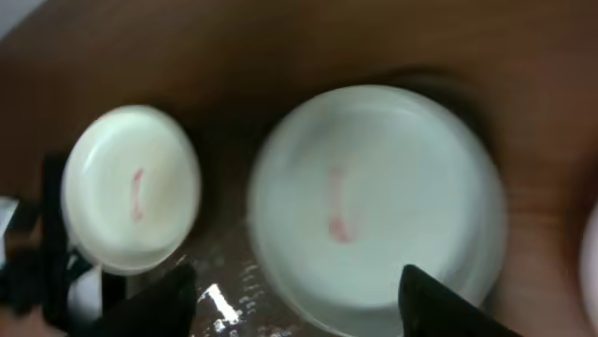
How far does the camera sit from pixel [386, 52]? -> 24.7 centimeters
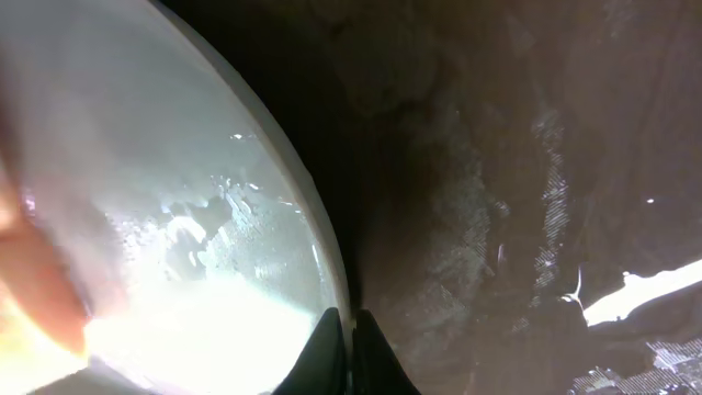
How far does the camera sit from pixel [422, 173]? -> 8.4 centimeters
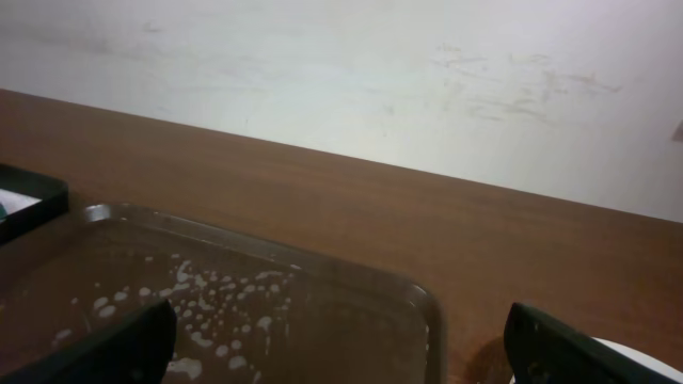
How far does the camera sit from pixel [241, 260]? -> 36.5 centimeters
